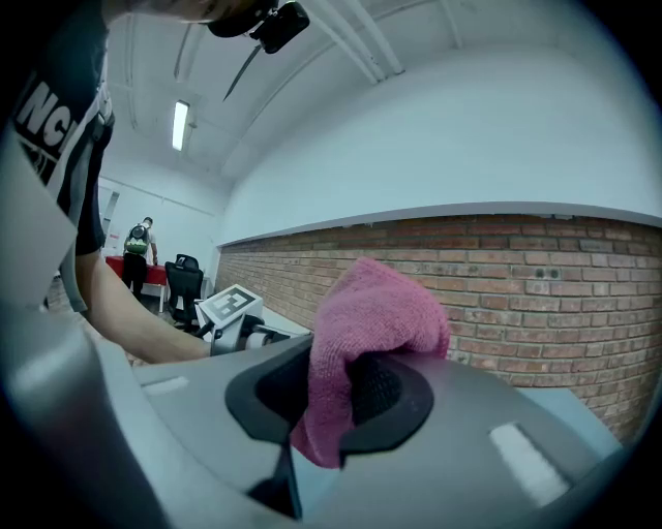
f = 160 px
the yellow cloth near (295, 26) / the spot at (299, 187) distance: not visible
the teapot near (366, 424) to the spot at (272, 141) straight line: teapot not visible
nearest to cam (the spot at (479, 262)|the cloth): the cloth
